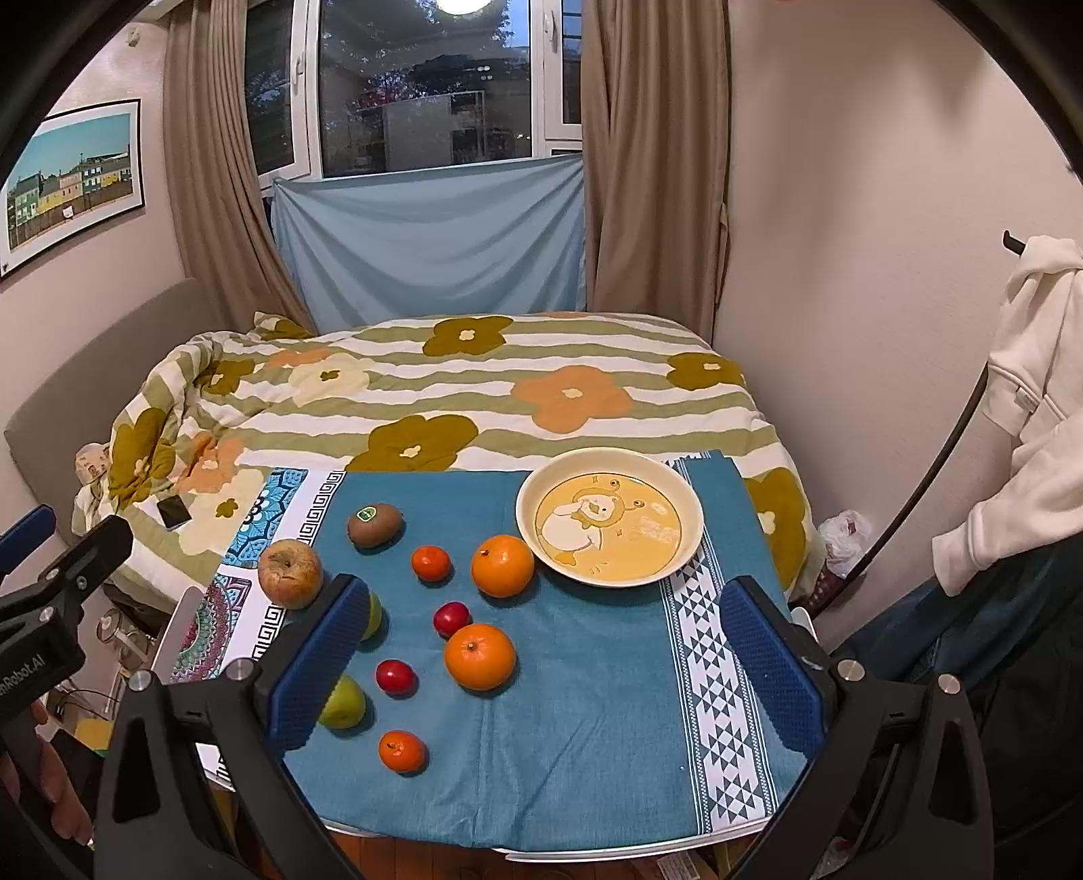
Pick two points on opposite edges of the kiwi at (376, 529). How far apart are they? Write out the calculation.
Physical size: about 4.8 cm
Edges: (365, 506), (385, 546)
Size in the image = sqrt((385 - 365)^2 + (546 - 506)^2) = 45 px
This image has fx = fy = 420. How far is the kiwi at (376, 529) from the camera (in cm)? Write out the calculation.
Depth = focal length * physical size / size in the image = 420 * 4.8 / 45 = 44.8 cm
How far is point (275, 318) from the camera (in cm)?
146.1
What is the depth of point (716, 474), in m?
0.51
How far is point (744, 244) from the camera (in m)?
1.14
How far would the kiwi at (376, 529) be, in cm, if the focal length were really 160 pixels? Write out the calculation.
Depth = focal length * physical size / size in the image = 160 * 4.8 / 45 = 17.1 cm
